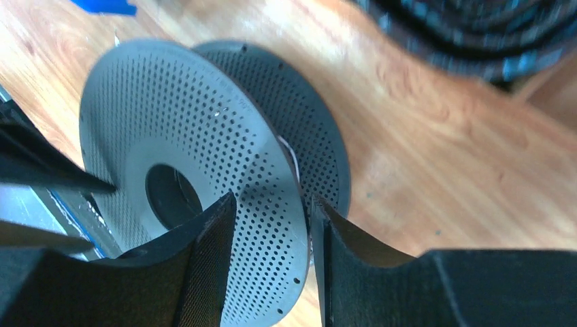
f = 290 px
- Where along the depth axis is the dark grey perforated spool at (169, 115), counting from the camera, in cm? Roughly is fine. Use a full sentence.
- The distance between the camera and the dark grey perforated spool at (169, 115) comes out to 16 cm.
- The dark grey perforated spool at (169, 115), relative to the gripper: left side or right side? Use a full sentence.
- From the hand's current position, the dark grey perforated spool at (169, 115) is to the left.
